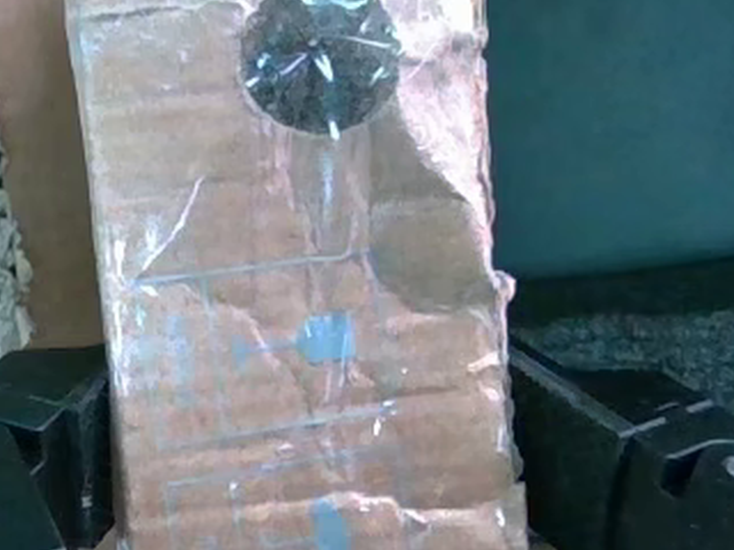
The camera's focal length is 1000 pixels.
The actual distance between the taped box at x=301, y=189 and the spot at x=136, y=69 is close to three centimetres.
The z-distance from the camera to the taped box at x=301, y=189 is thirteen centimetres.
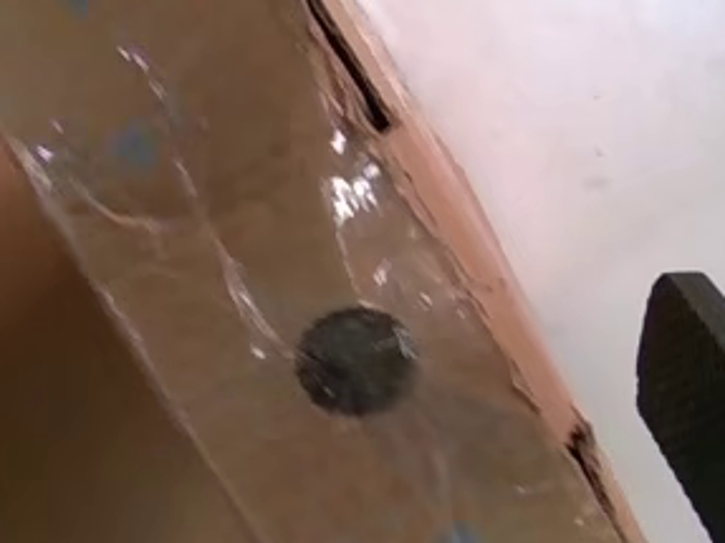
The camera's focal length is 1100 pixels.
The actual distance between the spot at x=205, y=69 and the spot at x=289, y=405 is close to five centimetres.
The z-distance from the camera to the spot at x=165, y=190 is seventeen centimetres.
